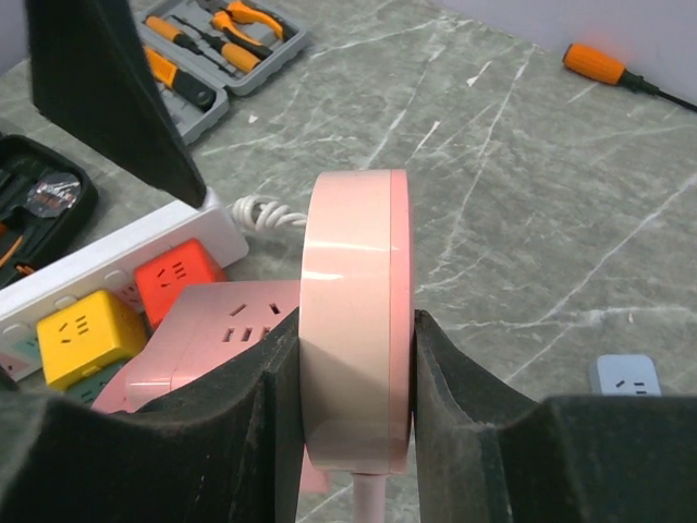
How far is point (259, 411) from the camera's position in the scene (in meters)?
0.082

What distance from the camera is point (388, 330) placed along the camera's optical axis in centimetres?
11.5

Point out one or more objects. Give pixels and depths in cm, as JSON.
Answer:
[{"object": "round pink disc", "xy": [357, 283], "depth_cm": 11.9}]

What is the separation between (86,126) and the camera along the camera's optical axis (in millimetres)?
190

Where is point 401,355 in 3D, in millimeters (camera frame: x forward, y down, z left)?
(115, 23, -13)

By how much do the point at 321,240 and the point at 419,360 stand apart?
0.040 meters

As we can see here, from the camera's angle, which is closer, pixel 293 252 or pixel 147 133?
pixel 147 133

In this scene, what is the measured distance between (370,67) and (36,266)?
408mm

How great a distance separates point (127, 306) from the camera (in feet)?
1.387

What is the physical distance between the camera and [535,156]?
1.563ft

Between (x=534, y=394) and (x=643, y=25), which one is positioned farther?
(x=643, y=25)

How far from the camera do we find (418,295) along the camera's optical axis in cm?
42.8

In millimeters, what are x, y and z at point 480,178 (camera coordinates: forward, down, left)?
(473, -85, -135)

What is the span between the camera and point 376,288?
0.118m

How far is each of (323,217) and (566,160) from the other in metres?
0.421

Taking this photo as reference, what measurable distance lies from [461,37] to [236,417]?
0.593 m

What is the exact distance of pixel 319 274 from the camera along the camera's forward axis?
121 millimetres

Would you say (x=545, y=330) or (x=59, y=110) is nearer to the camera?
(x=59, y=110)
